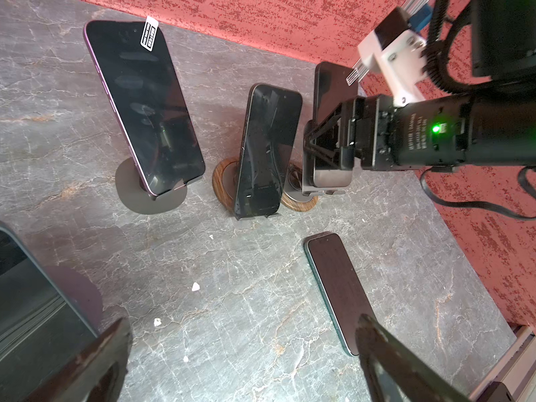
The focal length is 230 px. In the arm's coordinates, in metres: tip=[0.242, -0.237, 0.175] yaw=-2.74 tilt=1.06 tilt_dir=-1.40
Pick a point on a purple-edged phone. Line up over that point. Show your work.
Purple-edged phone: pixel (144, 104)
Going straight down, the gripper lands at: (177, 341)
Gap right in the image ≈ -0.071 m
Gap up in the image ≈ 0.177 m
Image right, in the arm's axes = (cos(yaw), sin(yaw)) = (cos(-2.74), sin(-2.74)) = (-0.920, -0.391)
Image up, in the arm's axes = (-sin(yaw), cos(yaw)) = (0.391, -0.920)
Move = gap right * image right + gap up * image up = -0.071 * (-0.920, -0.391) + 0.177 * (0.391, -0.920) = (0.135, -0.135) m
Goal = tip + move = (0.242, -0.237) + (0.135, -0.135) = (0.377, -0.372) m
Distance to move = sqrt(0.135^2 + (-0.135)^2) = 0.191 m
Already lined up (within 0.02 m)? 0.191 >= 0.02, so no
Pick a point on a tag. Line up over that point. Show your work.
Tag: pixel (149, 32)
Going straight down, the gripper lands at: (177, 341)
Gap right in the image ≈ -0.080 m
Gap up in the image ≈ 0.232 m
Image right, in the arm's axes = (cos(yaw), sin(yaw)) = (cos(-2.74), sin(-2.74)) = (-0.920, -0.391)
Image up, in the arm's axes = (-sin(yaw), cos(yaw)) = (0.391, -0.920)
Move = gap right * image right + gap up * image up = -0.080 * (-0.920, -0.391) + 0.232 * (0.391, -0.920) = (0.164, -0.182) m
Goal = tip + move = (0.242, -0.237) + (0.164, -0.182) = (0.406, -0.419) m
Distance to move = sqrt(0.164^2 + (-0.182)^2) = 0.245 m
Already lined up (within 0.02 m)? 0.245 >= 0.02, so no
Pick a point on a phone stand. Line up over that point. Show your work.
Phone stand: pixel (302, 205)
Going straight down, the gripper lands at: (177, 341)
Gap right in the image ≈ 0.172 m
Gap up in the image ≈ 0.177 m
Image right, in the arm's axes = (cos(yaw), sin(yaw)) = (cos(-2.74), sin(-2.74)) = (-0.920, -0.391)
Image up, in the arm's axes = (-sin(yaw), cos(yaw)) = (0.391, -0.920)
Move = gap right * image right + gap up * image up = 0.172 * (-0.920, -0.391) + 0.177 * (0.391, -0.920) = (-0.089, -0.230) m
Goal = tip + move = (0.242, -0.237) + (-0.089, -0.230) = (0.153, -0.467) m
Distance to move = sqrt((-0.089)^2 + (-0.230)^2) = 0.247 m
Already lined up (within 0.02 m)? 0.247 >= 0.02, so no
